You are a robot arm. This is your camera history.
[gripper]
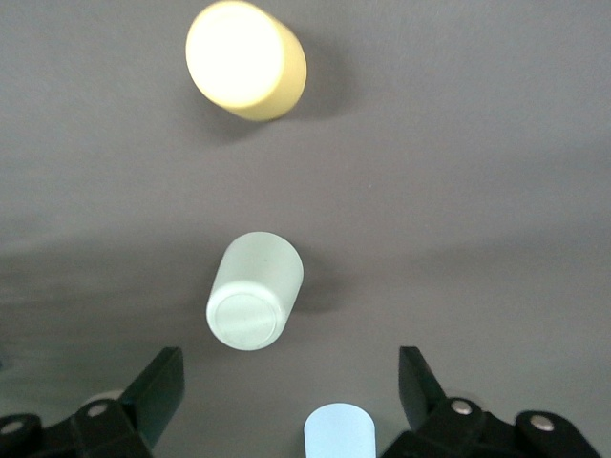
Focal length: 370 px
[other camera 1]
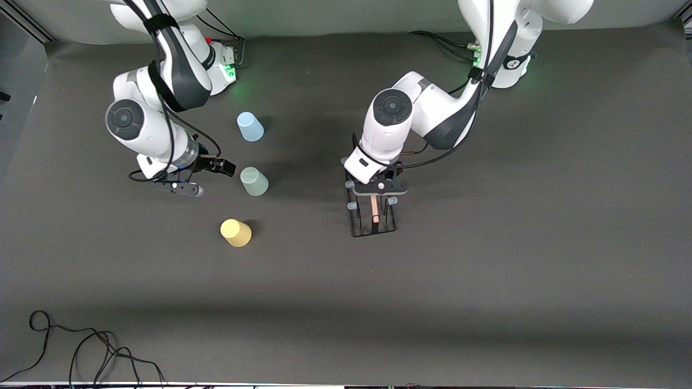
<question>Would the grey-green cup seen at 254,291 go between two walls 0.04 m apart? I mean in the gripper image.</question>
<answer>no</answer>
